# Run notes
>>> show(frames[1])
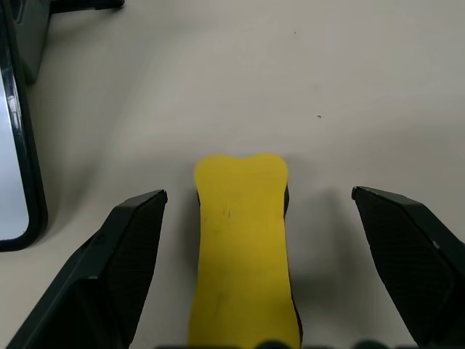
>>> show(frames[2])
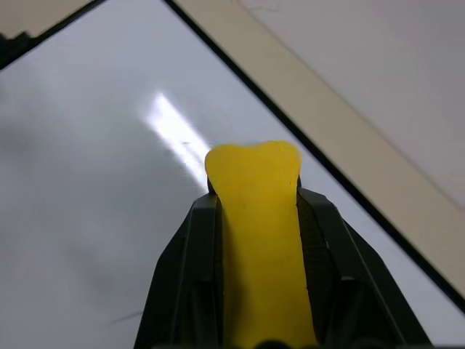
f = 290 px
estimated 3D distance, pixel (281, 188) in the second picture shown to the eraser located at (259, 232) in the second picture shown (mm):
17
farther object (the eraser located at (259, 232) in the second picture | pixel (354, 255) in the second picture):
eraser located at (259, 232) in the second picture
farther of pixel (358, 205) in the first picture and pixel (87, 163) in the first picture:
pixel (87, 163) in the first picture
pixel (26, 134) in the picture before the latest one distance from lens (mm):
102
